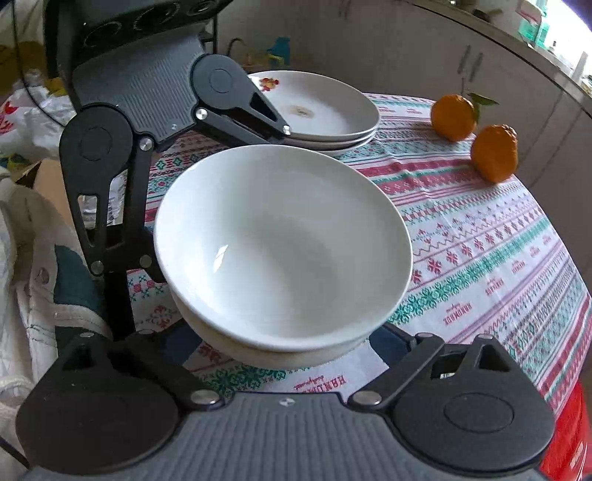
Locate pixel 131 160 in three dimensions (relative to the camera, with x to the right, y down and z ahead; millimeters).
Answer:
(-83, -50, 124)

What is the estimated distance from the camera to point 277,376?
0.543ft

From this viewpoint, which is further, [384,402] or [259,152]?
[259,152]

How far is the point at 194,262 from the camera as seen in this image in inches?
4.52

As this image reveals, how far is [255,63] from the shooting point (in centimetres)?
115.6

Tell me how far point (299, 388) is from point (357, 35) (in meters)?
1.622

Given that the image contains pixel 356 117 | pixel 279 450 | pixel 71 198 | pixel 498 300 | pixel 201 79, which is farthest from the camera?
pixel 356 117

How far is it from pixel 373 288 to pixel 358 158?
23.1 centimetres

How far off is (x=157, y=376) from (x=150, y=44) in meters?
0.158

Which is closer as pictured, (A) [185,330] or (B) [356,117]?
(A) [185,330]

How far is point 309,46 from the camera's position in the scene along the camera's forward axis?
1.490 meters

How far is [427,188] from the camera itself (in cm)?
29.2

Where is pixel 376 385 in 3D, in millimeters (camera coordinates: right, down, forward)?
(23, 34, 63)

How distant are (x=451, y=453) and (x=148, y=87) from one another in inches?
7.33

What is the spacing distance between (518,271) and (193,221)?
34.6cm

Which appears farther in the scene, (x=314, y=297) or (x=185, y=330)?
(x=314, y=297)

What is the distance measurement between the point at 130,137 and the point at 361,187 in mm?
123

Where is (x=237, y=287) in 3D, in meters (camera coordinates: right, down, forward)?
(-0.023, 0.015, 0.127)

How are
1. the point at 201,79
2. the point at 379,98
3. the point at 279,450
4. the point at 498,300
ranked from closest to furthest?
the point at 279,450, the point at 201,79, the point at 498,300, the point at 379,98

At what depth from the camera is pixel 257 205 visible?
0.141 metres

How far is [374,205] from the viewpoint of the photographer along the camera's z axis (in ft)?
0.418

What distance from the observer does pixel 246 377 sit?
0.162 meters

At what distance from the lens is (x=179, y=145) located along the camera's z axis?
0.910ft
